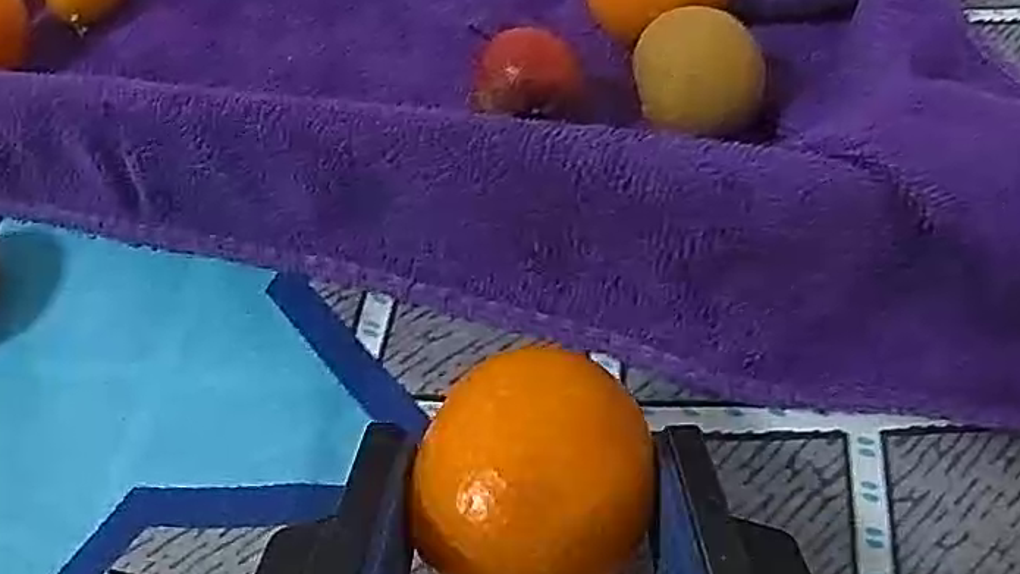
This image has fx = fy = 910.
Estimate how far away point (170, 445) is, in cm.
14.8
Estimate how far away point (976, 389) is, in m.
0.129
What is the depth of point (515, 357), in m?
0.115
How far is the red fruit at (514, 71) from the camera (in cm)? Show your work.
True size ≈ 2.1 cm
Opposite edges: (476, 71), (581, 71)
Size in the image = 581 - 476 = 105 px
Depth = focal length * true size / size in the image = 910 * 2.1 / 105 = 18.2 cm
